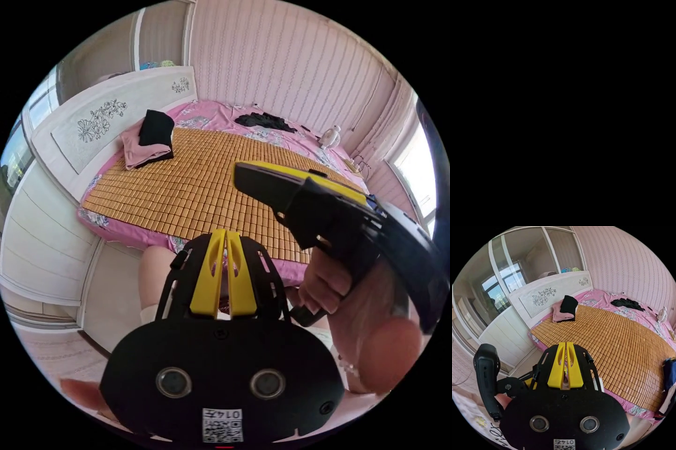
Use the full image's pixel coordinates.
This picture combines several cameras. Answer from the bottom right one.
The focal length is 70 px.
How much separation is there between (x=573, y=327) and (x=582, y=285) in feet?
4.652

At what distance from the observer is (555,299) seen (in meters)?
1.169

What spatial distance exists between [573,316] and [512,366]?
1.640 m

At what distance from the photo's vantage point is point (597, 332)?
2.279 ft

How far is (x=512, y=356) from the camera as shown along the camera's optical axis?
119.9 cm

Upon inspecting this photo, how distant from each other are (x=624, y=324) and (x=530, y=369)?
69.35 inches

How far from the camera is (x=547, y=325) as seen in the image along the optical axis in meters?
0.996

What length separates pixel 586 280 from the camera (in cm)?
149.6

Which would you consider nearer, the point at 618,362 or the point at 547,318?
the point at 618,362

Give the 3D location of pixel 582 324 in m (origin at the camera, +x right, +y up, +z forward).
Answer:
(0.224, 0.163, 0.826)

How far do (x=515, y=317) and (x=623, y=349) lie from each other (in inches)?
59.40

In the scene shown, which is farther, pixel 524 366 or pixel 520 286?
pixel 524 366

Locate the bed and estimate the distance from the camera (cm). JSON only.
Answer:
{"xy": [607, 327], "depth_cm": 70.6}

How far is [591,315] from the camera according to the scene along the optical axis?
0.920m

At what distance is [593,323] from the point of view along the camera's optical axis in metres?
0.792

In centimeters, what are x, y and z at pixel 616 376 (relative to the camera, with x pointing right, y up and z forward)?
(38.9, -28.0, 38.0)

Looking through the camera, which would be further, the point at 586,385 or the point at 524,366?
the point at 524,366

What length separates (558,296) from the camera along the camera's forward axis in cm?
119.0
